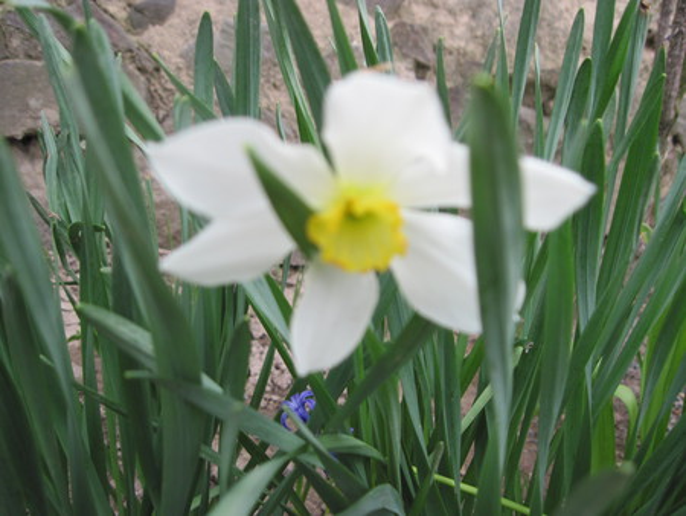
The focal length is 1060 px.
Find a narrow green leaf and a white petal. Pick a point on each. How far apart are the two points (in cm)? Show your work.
Narrow green leaf: pixel (497, 238), depth ≈ 18.6 cm
White petal: pixel (229, 167), depth ≈ 19.3 cm
Gap across the image ≈ 5.0 cm
Depth gap = 19.3 − 18.6 = 0.7 cm
Total distance = √(gap across the image² + depth gap²) = √(5.0² + 0.7²) = 5.0 cm
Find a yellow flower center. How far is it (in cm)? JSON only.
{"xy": [359, 229], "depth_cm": 20.7}
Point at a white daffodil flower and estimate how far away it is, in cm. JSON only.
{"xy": [349, 209], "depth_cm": 20.4}
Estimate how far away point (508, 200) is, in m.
0.18
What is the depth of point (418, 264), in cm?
20.8
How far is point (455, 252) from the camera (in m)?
0.21
